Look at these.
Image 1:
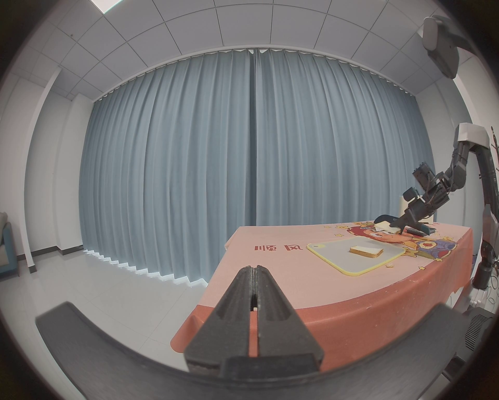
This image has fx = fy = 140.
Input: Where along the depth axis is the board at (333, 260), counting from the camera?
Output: 0.28 meters.
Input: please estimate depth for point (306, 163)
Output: 1.19 meters.
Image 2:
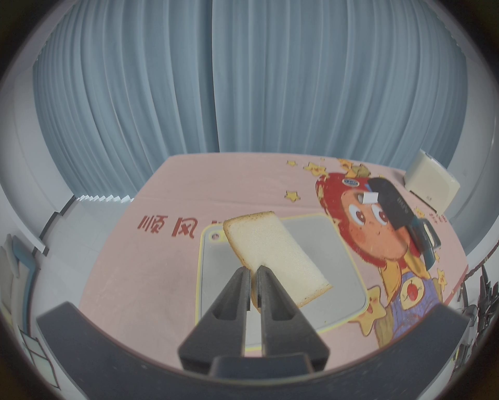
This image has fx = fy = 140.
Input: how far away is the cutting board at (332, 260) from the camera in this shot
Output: 0.19 meters.
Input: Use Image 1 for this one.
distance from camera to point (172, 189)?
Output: 1.26 meters.
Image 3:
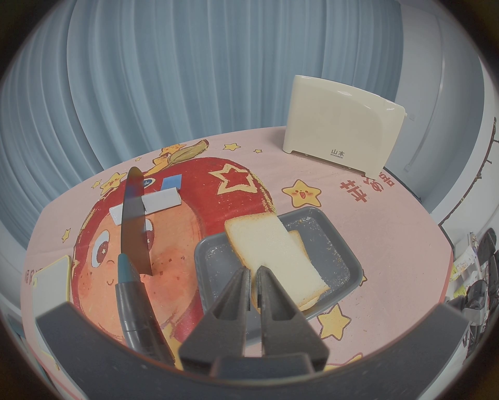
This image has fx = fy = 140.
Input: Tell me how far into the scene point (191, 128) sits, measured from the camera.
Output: 0.74 meters.
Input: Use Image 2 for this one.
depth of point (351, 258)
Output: 0.19 meters.
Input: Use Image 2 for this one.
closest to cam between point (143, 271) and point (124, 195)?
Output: Point (143, 271).
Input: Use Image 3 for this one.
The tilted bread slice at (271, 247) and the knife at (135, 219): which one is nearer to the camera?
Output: The tilted bread slice.
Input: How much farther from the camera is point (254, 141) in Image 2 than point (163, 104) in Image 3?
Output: 0.36 meters.
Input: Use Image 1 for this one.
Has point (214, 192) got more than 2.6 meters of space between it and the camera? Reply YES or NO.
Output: NO.
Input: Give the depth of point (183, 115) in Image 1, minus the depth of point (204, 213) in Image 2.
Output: 0.96 meters.
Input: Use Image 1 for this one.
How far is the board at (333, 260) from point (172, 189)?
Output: 1.41 meters.
